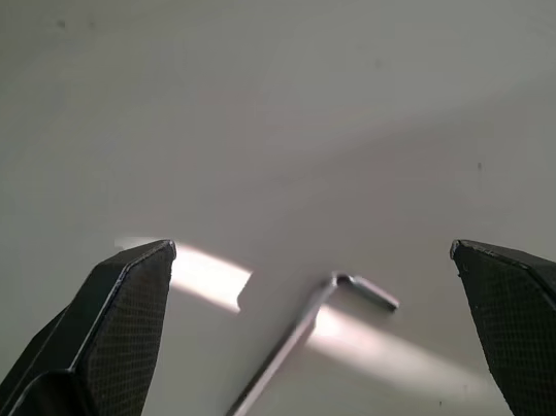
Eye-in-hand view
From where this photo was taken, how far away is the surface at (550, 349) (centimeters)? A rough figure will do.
Roughly 7 cm.
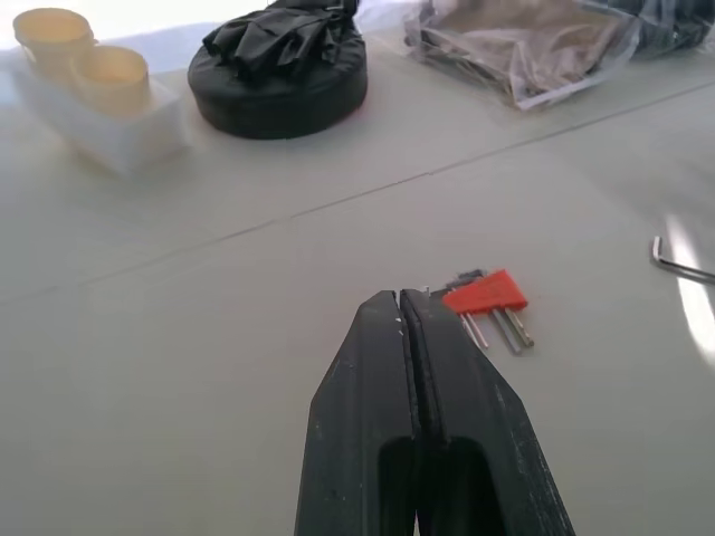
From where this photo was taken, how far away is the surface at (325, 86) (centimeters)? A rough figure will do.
Roughly 43 cm.
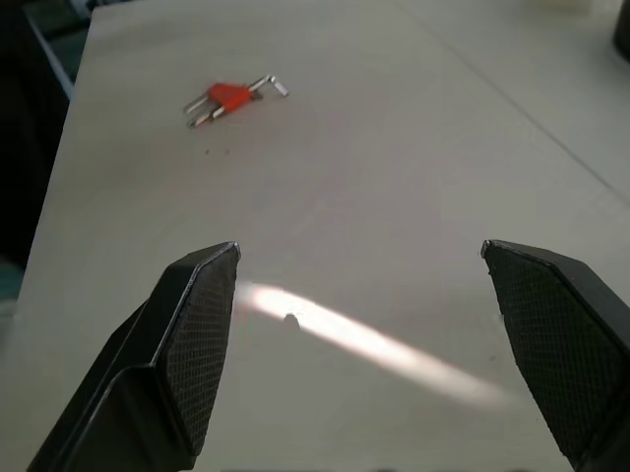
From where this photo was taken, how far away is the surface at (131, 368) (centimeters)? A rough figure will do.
Roughly 6 cm.
